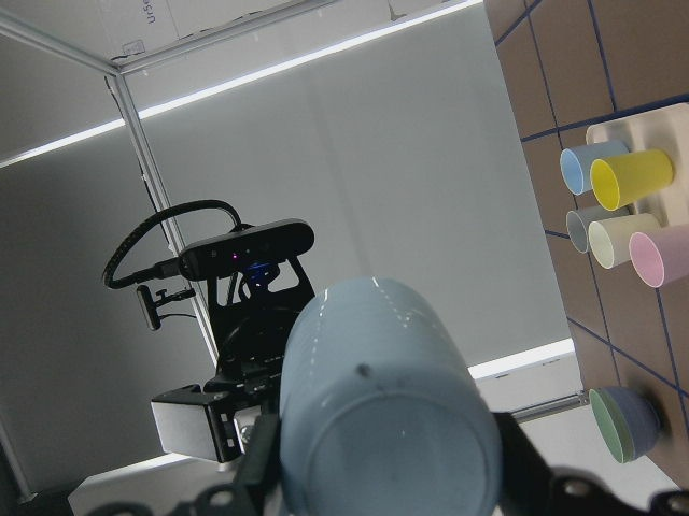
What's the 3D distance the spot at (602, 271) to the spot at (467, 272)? 146.3 centimetres
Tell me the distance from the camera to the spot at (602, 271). 100.8 centimetres
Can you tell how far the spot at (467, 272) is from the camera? 246.9 centimetres
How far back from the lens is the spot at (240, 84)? 237.4 centimetres
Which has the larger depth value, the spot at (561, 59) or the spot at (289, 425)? The spot at (561, 59)
